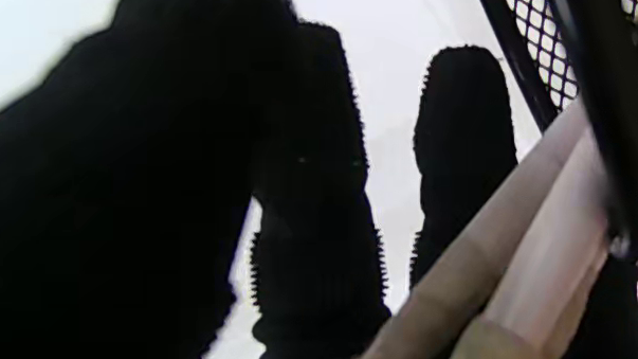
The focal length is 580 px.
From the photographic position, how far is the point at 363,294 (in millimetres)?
109

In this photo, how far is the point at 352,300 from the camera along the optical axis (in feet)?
0.355

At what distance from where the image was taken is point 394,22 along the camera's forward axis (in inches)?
13.97

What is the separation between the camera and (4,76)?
381mm

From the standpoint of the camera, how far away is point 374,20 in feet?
1.167
